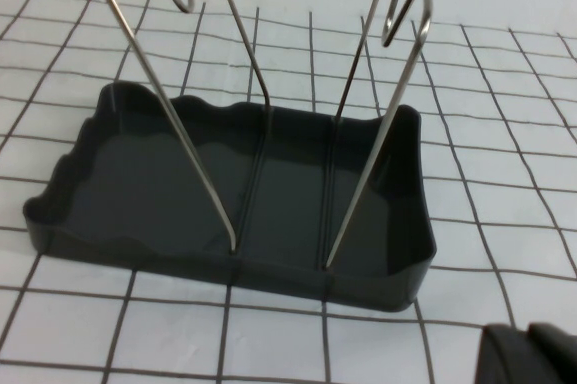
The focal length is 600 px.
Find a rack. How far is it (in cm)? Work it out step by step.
Location: (164, 182)
Edge pixels: (81, 131), (419, 131)
Apparent size = 419 - 81 = 338 px
Physical size ≈ 22.4 cm
Depth = focal length * physical size / apparent size = 600 * 22.4 / 338 = 39.8 cm
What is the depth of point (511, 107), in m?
0.499
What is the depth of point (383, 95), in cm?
48.7
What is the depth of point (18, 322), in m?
0.286
